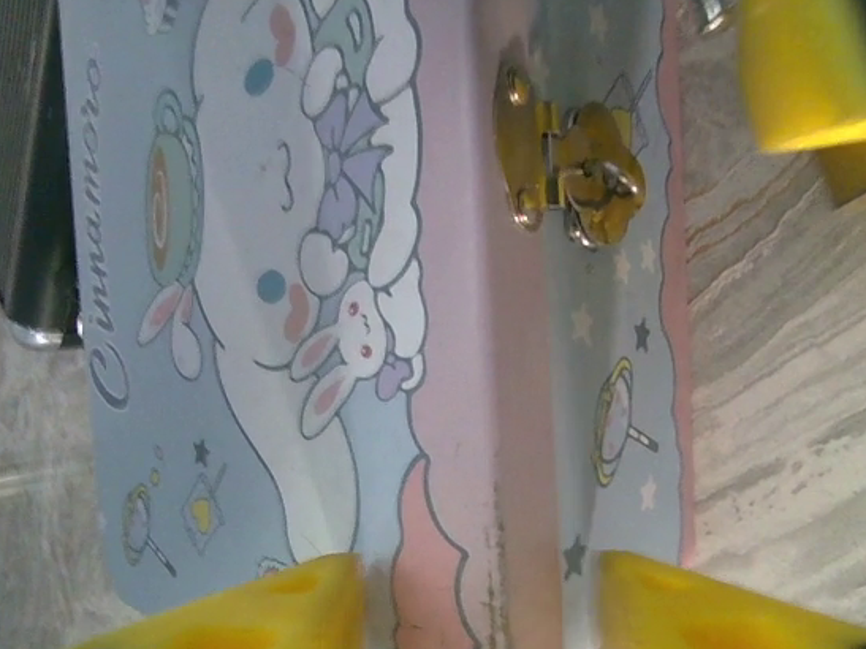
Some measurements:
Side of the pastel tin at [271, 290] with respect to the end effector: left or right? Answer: left
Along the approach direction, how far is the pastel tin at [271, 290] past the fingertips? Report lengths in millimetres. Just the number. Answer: 18
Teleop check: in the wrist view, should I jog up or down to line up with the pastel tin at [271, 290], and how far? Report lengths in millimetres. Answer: up: 41
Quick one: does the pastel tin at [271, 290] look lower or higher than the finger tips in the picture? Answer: higher
